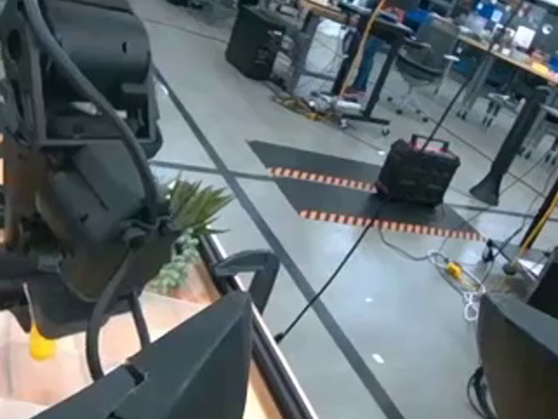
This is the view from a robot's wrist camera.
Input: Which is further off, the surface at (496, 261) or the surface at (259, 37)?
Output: surface at (259, 37)
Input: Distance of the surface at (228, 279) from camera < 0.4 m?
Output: No
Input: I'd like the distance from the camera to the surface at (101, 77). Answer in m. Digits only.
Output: 0.34
